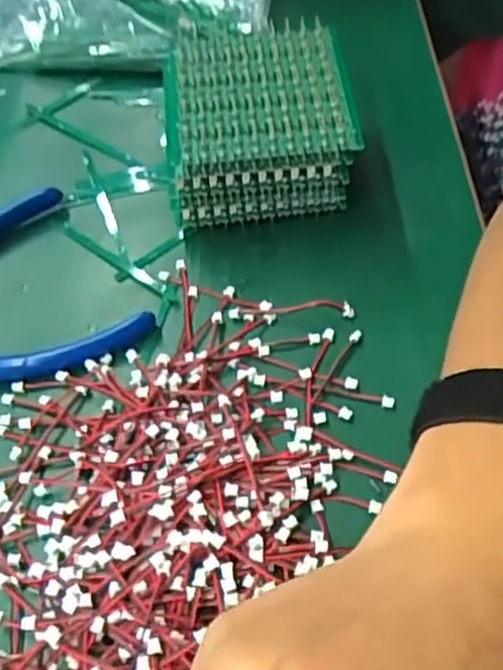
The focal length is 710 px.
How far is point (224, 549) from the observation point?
246mm

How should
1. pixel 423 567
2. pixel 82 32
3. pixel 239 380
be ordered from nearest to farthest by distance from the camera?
pixel 423 567, pixel 239 380, pixel 82 32

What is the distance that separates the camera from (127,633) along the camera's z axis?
23.6 cm

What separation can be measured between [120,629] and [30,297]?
16.7cm

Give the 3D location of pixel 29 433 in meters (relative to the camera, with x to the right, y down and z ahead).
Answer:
(-0.089, 0.040, 0.296)

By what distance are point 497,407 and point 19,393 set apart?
197 millimetres

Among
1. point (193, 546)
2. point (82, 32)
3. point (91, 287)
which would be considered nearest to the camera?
point (193, 546)

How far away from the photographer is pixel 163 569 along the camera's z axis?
24.4cm

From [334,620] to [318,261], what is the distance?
20.9 centimetres

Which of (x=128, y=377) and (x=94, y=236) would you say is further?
(x=94, y=236)

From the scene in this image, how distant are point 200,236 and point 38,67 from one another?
18.6 cm

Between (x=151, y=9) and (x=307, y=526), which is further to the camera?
(x=151, y=9)

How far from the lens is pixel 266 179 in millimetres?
327

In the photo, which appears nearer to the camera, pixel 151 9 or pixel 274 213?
pixel 274 213

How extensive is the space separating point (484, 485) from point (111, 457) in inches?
5.65

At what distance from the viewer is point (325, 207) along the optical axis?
1.126ft

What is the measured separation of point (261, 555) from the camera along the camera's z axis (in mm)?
246

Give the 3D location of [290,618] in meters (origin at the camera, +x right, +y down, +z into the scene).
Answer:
(0.009, 0.062, 0.157)

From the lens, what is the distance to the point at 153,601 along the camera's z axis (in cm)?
23.9

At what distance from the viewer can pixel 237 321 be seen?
1.051ft

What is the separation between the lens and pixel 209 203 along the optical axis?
337mm

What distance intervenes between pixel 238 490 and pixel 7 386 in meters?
0.11

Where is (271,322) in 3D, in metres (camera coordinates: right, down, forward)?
(0.009, -0.006, 0.318)
